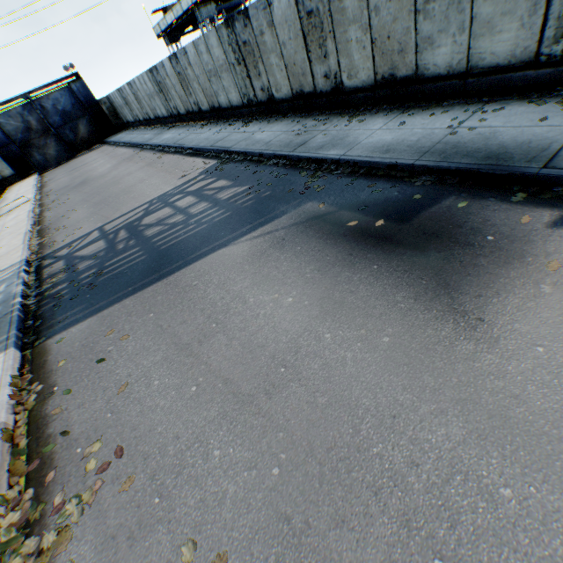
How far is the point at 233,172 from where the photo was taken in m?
9.00

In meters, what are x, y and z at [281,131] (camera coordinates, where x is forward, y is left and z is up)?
(9.91, 0.02, 5.28)

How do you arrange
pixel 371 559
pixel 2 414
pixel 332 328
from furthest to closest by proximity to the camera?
pixel 2 414 > pixel 332 328 > pixel 371 559

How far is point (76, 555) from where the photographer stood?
258 cm

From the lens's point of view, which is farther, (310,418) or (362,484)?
(310,418)

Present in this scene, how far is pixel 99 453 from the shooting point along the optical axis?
10.7ft

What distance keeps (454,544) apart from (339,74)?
413 inches

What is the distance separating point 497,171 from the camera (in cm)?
431

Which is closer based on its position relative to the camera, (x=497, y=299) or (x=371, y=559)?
(x=371, y=559)

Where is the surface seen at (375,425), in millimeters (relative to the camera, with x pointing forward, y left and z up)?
(2537, -844, -1296)

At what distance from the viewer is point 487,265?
3361 mm

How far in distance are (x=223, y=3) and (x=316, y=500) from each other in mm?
38272

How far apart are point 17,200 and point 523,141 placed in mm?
27388

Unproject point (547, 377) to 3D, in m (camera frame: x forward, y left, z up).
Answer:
(2.37, -2.24, -0.81)

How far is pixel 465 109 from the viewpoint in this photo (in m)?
6.20

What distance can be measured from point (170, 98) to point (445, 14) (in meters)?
18.2

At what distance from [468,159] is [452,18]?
11.9 ft

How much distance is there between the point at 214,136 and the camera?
13.1 meters

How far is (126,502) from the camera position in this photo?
2770 millimetres

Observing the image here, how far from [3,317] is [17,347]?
171cm

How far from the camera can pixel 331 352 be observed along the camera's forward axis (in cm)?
322

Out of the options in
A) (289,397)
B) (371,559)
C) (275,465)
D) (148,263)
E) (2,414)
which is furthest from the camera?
(148,263)

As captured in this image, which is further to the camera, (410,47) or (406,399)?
(410,47)
